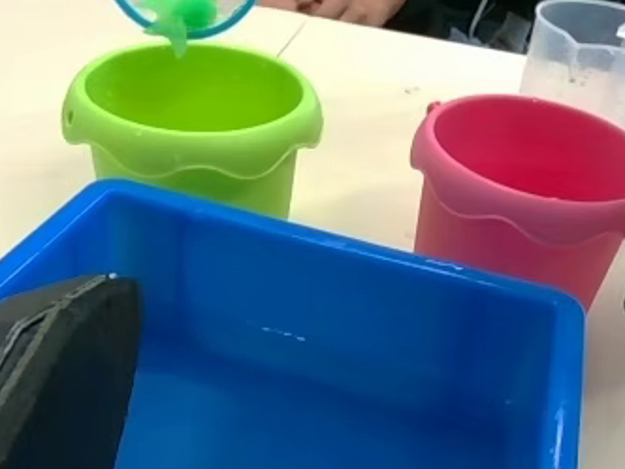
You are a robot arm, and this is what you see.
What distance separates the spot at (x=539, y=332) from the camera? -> approximately 24.5 cm
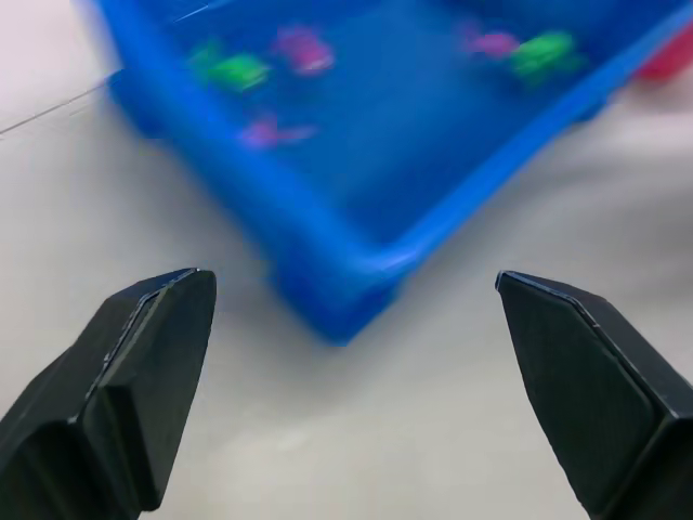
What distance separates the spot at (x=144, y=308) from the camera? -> approximately 7.0 cm
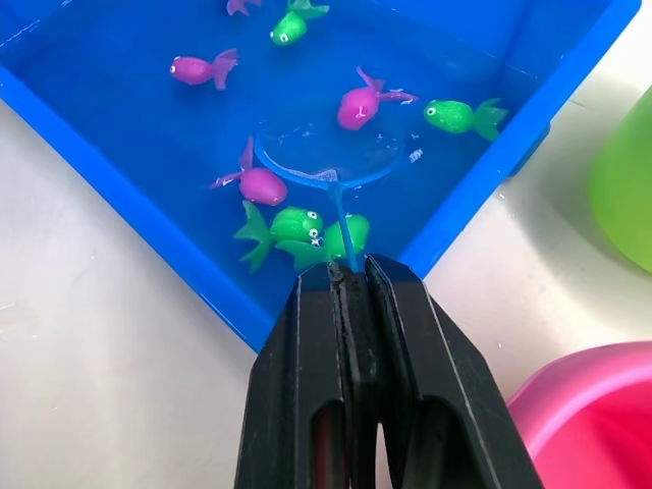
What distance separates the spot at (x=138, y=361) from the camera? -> approximately 19.9 cm
